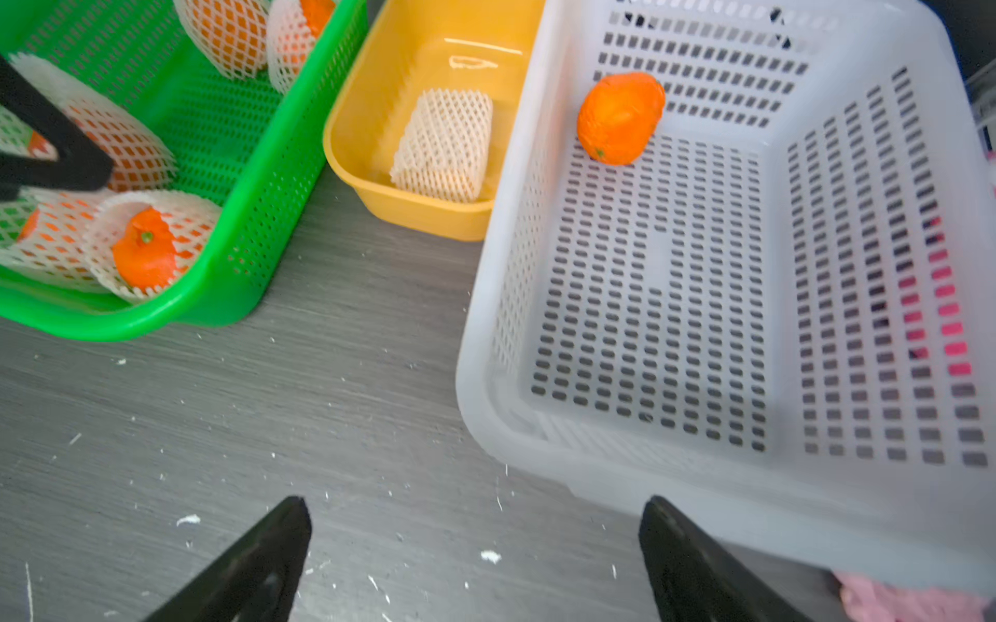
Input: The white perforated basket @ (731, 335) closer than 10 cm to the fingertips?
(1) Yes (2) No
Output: 2
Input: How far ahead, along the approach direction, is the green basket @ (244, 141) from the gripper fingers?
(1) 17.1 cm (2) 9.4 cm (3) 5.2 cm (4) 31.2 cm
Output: 4
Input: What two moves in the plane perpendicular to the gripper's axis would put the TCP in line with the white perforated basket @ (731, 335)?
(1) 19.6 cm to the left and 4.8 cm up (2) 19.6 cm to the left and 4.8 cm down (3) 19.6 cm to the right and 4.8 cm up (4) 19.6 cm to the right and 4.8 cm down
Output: 4
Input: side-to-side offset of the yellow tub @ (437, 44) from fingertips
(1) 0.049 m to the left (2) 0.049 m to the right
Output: 1
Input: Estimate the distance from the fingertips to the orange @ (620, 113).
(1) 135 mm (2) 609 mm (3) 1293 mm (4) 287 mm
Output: 4
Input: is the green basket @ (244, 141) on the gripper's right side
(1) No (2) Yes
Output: 1
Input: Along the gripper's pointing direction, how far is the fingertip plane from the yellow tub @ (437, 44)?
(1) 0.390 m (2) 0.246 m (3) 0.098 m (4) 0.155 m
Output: 1
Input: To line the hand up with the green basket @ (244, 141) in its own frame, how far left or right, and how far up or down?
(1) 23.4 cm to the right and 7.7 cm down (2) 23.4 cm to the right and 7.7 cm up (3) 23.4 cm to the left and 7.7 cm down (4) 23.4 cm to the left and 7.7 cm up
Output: 4
